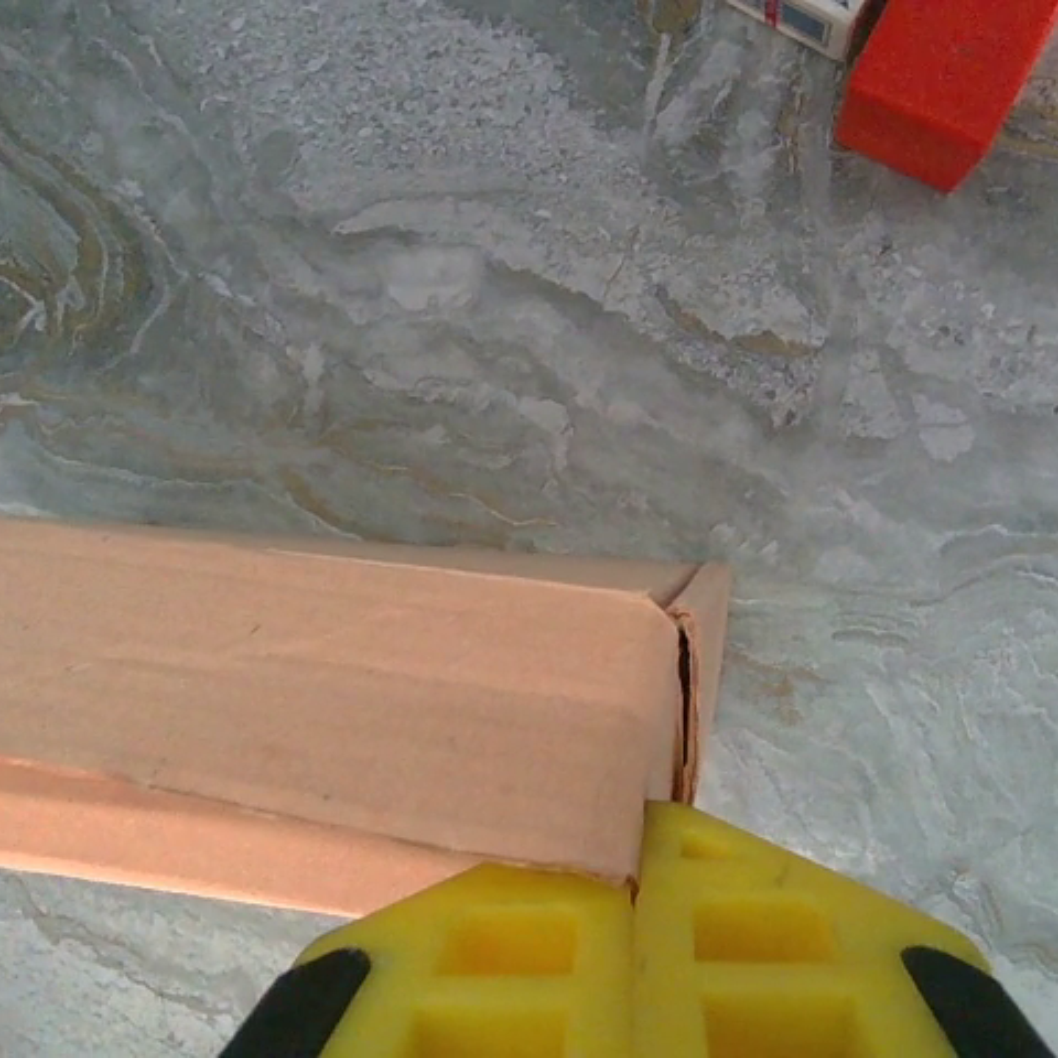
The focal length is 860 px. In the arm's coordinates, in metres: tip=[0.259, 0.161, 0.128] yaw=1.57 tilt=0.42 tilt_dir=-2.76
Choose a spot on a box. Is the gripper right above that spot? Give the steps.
Box: pixel (316, 726)
Spot straight below the gripper: (709, 655)
Error right in the picture ~ -0.033 m
Error up in the picture ~ 0.015 m, after correcting for the viewing angle (in raw pixels, the point is below the landing spot)
Picture right, in the arm's axes = (cos(yaw), sin(yaw)) = (cos(1.57), sin(1.57)) = (0.001, 1.000)
Picture up, in the arm's axes = (-sin(yaw), cos(yaw)) = (-1.000, 0.001)
Move = error right * picture right + error up * picture up = -0.033 * (0.001, 1.000) + 0.015 * (-1.000, 0.001) = (-0.015, -0.033) m
Goal = tip + move = (0.259, 0.161) + (-0.015, -0.033) = (0.244, 0.128) m
Distance to move = sqrt((-0.015)**2 + (-0.033)**2) = 0.036 m
Lined up (within 0.02 m)? 0.036 >= 0.02, so no
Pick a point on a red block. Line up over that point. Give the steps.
Red block: pixel (942, 67)
Spot straight below the gripper: (709, 655)
Error right in the picture ~ 0.048 m
Error up in the picture ~ 0.118 m
Picture right, in the arm's axes = (cos(yaw), sin(yaw)) = (cos(1.57), sin(1.57)) = (0.001, 1.000)
Picture up, in the arm's axes = (-sin(yaw), cos(yaw)) = (-1.000, 0.001)
Move = error right * picture right + error up * picture up = 0.048 * (0.001, 1.000) + 0.118 * (-1.000, 0.001) = (-0.118, 0.048) m
Goal = tip + move = (0.259, 0.161) + (-0.118, 0.048) = (0.141, 0.209) m
Distance to move = sqrt((-0.118)**2 + 0.048**2) = 0.127 m
Lined up before the move (within 0.02 m)? 0.127 >= 0.02, so no
